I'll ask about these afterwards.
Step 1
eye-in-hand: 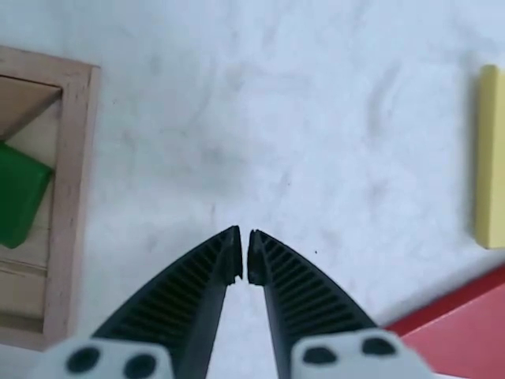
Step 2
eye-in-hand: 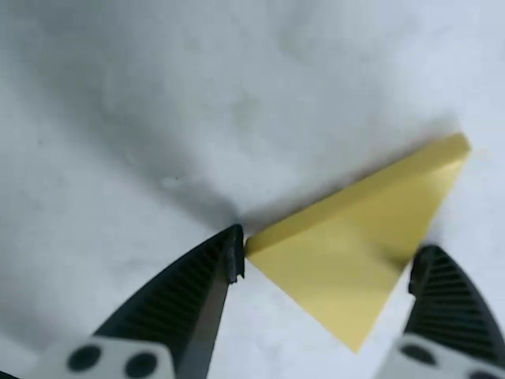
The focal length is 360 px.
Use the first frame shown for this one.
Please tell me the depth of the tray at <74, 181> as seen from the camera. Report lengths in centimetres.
13.9
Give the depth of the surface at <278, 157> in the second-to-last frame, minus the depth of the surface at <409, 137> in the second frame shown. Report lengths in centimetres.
3.9
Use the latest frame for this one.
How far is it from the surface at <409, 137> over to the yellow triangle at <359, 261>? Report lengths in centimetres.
5.0
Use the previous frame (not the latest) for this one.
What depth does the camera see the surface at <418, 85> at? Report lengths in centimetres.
13.3
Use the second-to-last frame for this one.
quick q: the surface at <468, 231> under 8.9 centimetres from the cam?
No.
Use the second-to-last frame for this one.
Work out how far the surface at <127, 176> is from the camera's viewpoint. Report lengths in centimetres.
14.6
